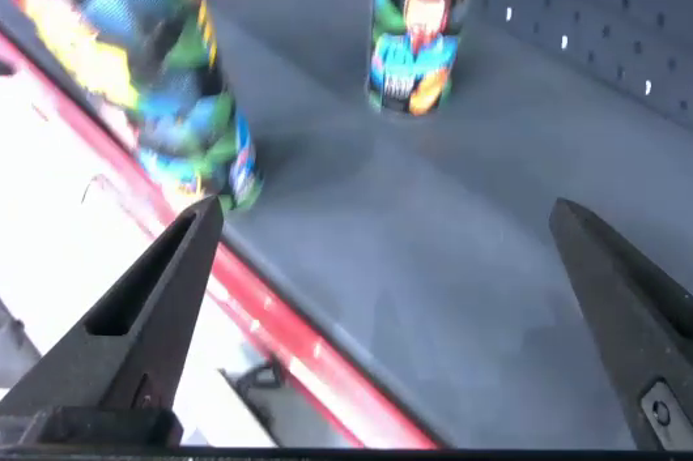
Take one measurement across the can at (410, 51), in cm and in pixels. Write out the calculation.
True size: about 5.5 cm
Edges: (370, 49), (455, 54)
Size in pixels = sqrt((455 - 370)^2 + (54 - 49)^2) = 85 px
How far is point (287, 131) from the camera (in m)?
0.32
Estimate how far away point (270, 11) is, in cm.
38.4
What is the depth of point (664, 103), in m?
0.32
